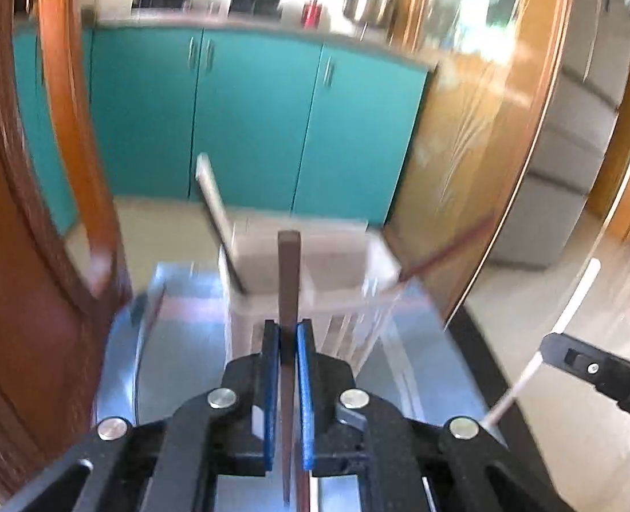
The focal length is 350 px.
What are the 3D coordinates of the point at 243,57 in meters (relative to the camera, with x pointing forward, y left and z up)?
(1.061, 0.239, 0.687)

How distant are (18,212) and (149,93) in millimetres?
1161

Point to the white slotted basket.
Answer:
(375, 264)

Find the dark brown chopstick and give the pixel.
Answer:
(288, 287)

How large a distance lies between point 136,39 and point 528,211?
1771 mm

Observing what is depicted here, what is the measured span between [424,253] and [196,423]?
4.079 ft

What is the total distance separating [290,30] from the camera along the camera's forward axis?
102.9cm

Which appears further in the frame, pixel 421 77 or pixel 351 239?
pixel 421 77

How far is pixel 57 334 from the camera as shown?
184 millimetres

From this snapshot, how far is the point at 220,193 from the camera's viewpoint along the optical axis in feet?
4.486

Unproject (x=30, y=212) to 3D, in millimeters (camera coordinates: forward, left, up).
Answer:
(163, 174, 25)

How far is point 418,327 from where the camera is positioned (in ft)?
1.495

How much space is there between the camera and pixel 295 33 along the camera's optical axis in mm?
1036

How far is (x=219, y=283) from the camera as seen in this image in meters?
0.446

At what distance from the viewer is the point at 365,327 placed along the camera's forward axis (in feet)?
1.008

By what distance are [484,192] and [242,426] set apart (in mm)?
1004

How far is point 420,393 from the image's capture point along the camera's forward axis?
1.243 feet

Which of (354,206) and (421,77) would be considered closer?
(421,77)

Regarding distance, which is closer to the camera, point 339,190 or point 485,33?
point 485,33
